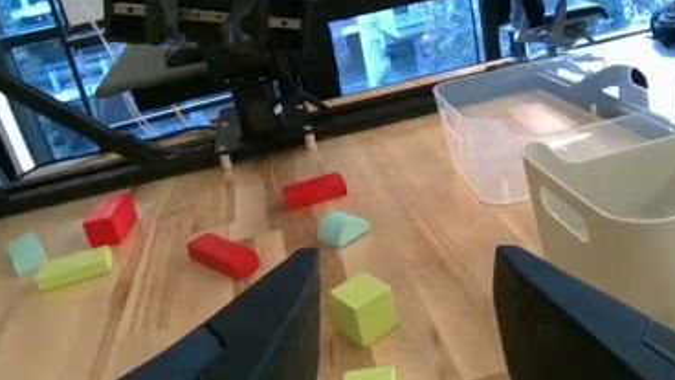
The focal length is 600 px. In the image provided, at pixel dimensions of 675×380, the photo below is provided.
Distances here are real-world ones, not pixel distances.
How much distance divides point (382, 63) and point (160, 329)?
10.074 feet

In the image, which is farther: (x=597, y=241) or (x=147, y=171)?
(x=147, y=171)

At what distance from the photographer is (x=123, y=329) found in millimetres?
455

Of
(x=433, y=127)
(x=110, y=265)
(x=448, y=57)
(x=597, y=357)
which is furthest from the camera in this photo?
(x=448, y=57)

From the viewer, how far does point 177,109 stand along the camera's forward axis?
3.747 ft

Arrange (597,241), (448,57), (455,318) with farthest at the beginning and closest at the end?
(448,57) > (455,318) > (597,241)

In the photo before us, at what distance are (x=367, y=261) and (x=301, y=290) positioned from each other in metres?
0.39

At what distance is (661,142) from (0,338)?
52.7 centimetres

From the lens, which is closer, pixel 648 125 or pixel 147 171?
pixel 648 125

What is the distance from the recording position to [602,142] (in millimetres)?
493

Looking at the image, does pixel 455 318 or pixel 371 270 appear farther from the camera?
pixel 371 270

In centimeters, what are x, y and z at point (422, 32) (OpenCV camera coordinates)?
(48.4, -89.1, 332.1)

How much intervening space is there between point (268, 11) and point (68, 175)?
0.39 meters

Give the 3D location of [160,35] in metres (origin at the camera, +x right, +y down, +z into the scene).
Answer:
(-0.163, -0.142, 0.550)

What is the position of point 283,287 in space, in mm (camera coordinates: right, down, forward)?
(-8, 14, 88)

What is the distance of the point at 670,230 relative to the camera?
288 millimetres

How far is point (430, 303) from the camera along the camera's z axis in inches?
16.02

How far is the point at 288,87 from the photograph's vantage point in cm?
75.6

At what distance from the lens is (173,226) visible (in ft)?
2.00

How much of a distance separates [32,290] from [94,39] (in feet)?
10.15

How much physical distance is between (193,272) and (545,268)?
17.87 inches

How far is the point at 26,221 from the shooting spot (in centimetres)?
71.2

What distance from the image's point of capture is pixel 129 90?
1.06m
